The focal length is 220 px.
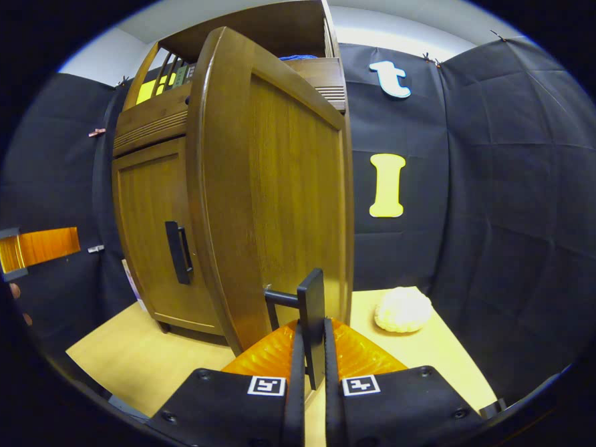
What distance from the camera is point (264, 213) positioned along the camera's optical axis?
0.464 ft

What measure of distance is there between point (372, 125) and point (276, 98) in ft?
2.757

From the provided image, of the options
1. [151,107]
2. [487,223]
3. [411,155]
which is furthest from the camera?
[411,155]

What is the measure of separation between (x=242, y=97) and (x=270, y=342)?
0.156 m

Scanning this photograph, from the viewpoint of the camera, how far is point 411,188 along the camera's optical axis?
861mm

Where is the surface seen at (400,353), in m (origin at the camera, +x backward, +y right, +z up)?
(-0.408, 0.258, -0.385)

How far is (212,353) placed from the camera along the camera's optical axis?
0.466 m

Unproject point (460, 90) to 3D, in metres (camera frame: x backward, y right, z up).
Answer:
(-0.614, 0.787, 0.758)

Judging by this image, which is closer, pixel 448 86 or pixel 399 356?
pixel 399 356

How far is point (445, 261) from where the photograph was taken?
0.875 meters

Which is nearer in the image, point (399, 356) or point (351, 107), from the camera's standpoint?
point (399, 356)

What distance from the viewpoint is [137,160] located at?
1.172ft

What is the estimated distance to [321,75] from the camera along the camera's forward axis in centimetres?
29.4

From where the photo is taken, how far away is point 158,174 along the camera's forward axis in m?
0.366

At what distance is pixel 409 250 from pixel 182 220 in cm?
95.2

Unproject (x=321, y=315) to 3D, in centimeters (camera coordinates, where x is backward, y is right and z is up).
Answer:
(-12.3, 1.4, -6.5)

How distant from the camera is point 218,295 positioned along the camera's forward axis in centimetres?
10.3

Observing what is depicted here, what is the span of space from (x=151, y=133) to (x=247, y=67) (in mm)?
386

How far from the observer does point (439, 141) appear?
80.6cm

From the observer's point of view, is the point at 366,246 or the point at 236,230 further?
the point at 366,246

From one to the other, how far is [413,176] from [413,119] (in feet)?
1.047

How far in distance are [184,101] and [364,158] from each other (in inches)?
28.92

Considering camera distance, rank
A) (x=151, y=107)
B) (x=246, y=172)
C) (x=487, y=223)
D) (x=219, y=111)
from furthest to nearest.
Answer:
(x=487, y=223), (x=151, y=107), (x=246, y=172), (x=219, y=111)
